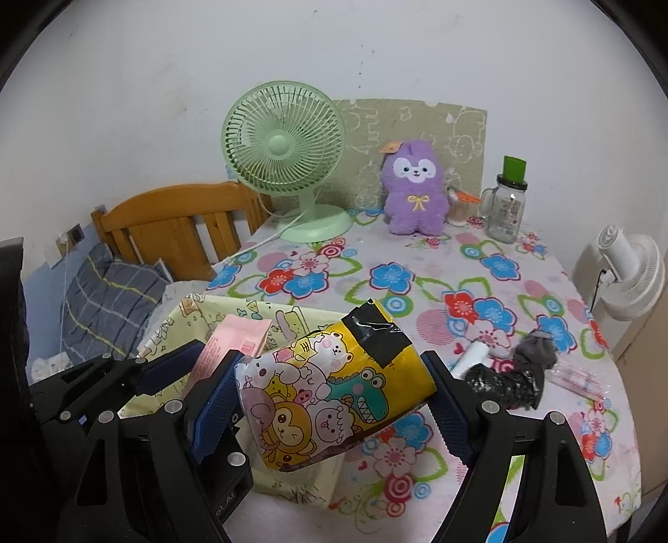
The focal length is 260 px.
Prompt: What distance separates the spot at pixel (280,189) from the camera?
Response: about 44.6 centimeters

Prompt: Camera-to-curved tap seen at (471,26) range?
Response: I don't see the curved tap anywhere in the frame.

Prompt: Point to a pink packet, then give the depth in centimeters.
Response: (234,343), 15.6 centimeters

